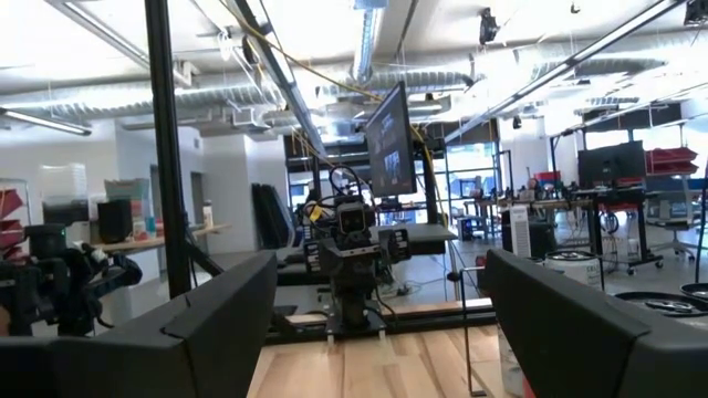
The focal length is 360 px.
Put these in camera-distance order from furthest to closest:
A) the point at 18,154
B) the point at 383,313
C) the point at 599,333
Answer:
1. the point at 18,154
2. the point at 383,313
3. the point at 599,333

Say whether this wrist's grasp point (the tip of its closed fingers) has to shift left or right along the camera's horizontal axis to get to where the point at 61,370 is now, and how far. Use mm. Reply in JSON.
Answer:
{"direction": "left", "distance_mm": 41}

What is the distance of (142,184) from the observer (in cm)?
223.9

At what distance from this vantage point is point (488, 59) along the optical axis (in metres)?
3.916

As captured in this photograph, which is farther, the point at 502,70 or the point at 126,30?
the point at 502,70

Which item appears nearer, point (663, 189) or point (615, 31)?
point (615, 31)

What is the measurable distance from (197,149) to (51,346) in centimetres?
542.7

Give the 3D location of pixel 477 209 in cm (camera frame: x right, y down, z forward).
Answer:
(169.9, 11.5, 482.8)

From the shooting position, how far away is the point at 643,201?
11.616ft

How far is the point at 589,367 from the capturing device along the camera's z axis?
0.066m

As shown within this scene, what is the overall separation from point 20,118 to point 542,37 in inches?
221.01

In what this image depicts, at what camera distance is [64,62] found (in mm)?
3453

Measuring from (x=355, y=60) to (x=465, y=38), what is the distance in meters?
1.193

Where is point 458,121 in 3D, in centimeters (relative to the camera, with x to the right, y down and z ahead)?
(152.1, -113.2, 507.6)

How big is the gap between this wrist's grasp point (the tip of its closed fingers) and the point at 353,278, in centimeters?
60.2

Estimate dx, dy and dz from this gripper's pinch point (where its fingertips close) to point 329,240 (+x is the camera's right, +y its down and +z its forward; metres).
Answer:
(-0.047, 0.046, 0.481)

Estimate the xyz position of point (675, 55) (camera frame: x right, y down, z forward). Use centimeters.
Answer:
(327.7, -146.7, 359.4)

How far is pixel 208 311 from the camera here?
2.67 inches

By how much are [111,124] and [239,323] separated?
5.181 metres

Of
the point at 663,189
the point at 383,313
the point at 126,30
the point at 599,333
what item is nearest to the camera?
the point at 599,333

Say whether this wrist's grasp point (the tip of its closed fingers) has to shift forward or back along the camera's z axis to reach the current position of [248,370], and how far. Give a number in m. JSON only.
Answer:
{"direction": "back", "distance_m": 0.024}

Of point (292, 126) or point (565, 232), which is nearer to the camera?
point (565, 232)

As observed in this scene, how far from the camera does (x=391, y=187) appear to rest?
1.306 meters

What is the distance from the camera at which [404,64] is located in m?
3.941

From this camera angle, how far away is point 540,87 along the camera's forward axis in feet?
13.326

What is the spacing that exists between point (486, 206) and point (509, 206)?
68.8 cm

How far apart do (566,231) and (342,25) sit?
3464 millimetres
